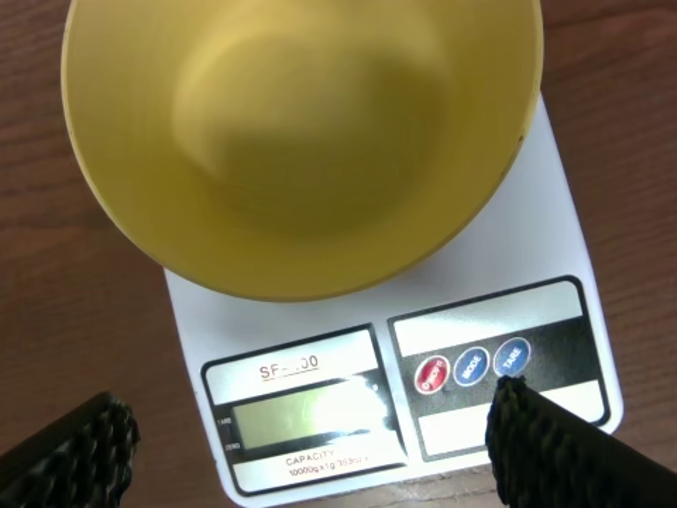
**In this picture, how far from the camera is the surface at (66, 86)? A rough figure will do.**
113 millimeters

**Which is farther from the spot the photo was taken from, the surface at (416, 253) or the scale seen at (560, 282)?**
the scale seen at (560, 282)

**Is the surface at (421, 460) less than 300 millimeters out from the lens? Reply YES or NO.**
YES

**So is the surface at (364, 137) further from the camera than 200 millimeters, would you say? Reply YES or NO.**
NO

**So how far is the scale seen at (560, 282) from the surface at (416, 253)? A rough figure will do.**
83 millimeters

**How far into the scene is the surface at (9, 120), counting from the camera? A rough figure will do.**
206 millimeters

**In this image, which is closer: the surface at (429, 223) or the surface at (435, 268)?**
the surface at (429, 223)

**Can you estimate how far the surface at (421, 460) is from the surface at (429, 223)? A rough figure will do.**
99 millimeters

